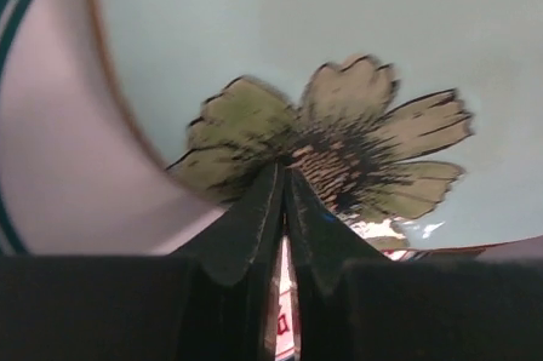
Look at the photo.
<question>Is the plate seen at (430, 16) on the left or right of the gripper as seen in the photo? Reply in plain English.</question>
<answer>Compared with the jaws, the plate seen at (430, 16) is off to the right.</answer>
<question>What's the remaining forward stroke to the plate seen at (430, 16)? Reply in plain English.</question>
<answer>Looking down the gripper's axis, the fingertips are behind the plate seen at (430, 16) by 3.0 cm.</answer>
